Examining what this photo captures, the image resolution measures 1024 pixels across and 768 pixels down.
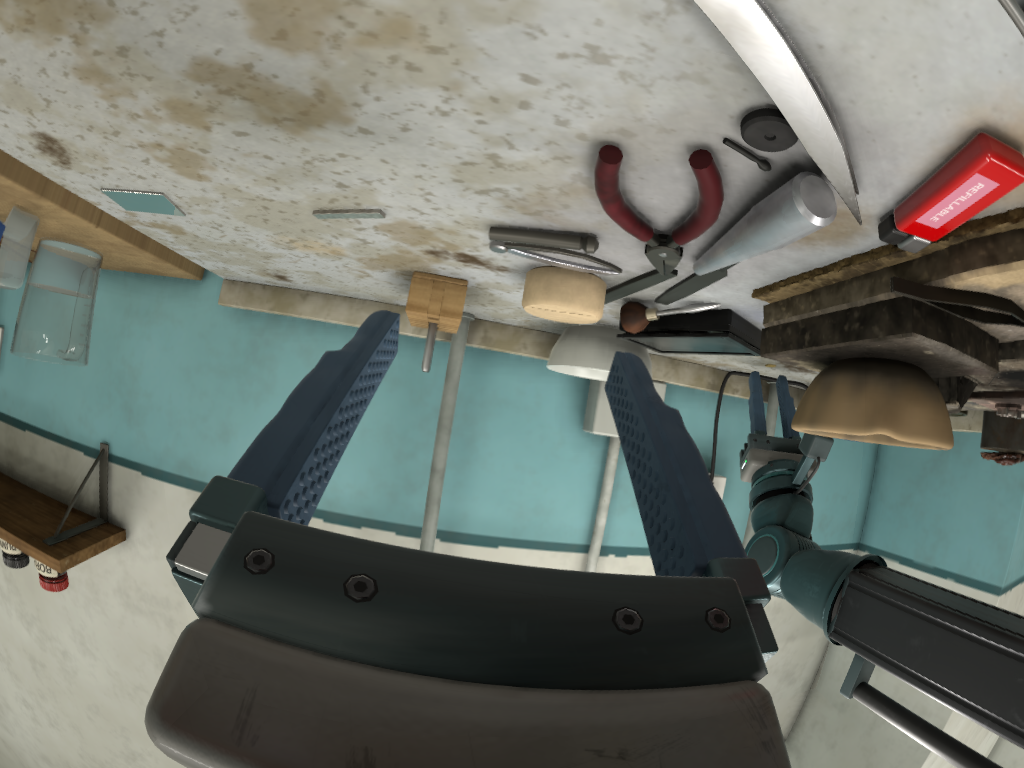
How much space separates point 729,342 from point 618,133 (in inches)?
9.80

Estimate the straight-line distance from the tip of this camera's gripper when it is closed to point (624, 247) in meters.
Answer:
0.120

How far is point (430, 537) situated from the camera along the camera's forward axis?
1.698 ft

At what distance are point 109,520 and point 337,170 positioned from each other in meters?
0.715

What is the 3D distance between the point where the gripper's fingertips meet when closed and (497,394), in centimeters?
43.6

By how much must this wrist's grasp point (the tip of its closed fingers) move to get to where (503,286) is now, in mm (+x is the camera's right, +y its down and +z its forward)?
(-5, -71, 212)

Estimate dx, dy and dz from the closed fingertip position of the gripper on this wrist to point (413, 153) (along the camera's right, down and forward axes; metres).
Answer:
(-0.040, -0.086, 0.004)

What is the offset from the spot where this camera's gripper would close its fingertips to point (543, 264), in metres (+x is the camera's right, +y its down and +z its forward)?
(0.024, -0.070, 0.134)

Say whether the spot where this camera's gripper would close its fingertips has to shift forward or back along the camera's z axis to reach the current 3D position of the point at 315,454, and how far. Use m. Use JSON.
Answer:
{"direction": "back", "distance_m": 0.077}

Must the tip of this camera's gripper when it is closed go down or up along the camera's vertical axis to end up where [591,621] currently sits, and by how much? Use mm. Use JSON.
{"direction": "down", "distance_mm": 45}

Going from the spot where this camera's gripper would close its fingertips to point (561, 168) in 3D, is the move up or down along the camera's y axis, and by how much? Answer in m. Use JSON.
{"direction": "up", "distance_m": 0.076}

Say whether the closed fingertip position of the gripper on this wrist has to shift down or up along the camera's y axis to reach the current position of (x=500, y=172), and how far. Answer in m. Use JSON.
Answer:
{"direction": "up", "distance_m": 0.079}

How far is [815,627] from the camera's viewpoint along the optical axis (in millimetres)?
708

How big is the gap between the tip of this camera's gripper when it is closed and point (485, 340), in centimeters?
39.2

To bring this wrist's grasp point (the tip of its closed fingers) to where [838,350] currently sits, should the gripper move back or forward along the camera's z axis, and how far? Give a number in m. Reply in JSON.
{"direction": "forward", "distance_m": 0.035}

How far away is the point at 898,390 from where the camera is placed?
0.169 m

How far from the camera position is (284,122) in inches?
5.79

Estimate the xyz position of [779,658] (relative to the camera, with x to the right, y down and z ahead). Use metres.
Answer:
(0.552, 0.566, 0.691)

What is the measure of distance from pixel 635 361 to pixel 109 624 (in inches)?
36.38

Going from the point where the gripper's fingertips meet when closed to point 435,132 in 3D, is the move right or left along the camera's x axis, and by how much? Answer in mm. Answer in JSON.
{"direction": "left", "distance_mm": 27}
